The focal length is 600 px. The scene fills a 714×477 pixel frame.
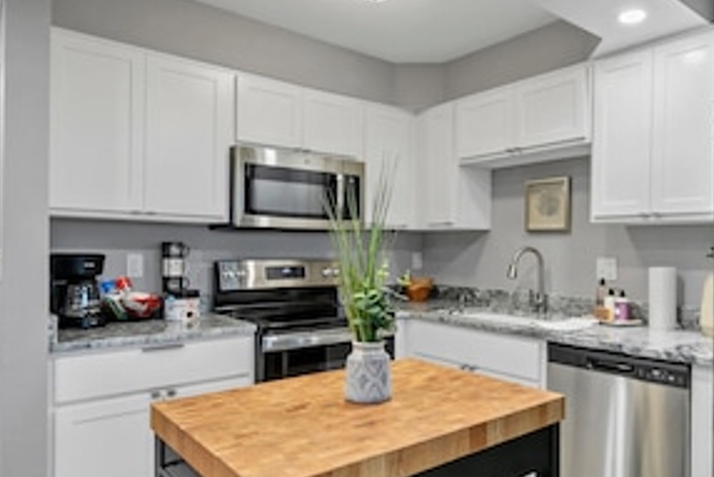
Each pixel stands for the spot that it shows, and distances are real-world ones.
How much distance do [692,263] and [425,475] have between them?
2.22 meters

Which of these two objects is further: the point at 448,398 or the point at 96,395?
the point at 96,395

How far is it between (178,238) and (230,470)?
261 centimetres

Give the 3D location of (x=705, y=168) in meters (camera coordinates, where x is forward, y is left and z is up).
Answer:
(2.39, -1.51, 0.30)

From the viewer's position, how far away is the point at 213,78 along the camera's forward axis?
131 inches

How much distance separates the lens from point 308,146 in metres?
3.65

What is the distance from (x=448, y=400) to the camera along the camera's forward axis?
4.76ft

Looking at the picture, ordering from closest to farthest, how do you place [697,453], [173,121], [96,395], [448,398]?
1. [448,398]
2. [697,453]
3. [96,395]
4. [173,121]

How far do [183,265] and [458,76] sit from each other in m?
2.19

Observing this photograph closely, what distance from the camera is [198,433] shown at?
1273mm

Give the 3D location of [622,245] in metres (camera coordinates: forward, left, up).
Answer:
(3.12, -1.49, -0.04)

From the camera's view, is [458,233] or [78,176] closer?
[78,176]

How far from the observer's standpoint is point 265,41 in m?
3.77

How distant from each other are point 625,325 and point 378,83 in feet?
7.80

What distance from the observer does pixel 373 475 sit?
3.60ft

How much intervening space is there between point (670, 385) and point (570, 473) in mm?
684

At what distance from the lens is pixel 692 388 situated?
2034 mm

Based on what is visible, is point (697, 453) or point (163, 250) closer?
point (697, 453)

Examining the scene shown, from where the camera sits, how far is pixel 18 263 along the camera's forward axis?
7.66ft

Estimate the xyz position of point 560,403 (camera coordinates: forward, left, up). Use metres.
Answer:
(1.43, -0.52, -0.42)

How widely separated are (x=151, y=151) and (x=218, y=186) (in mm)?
368

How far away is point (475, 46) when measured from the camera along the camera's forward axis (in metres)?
3.88

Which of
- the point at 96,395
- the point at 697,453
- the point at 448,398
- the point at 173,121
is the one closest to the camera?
the point at 448,398
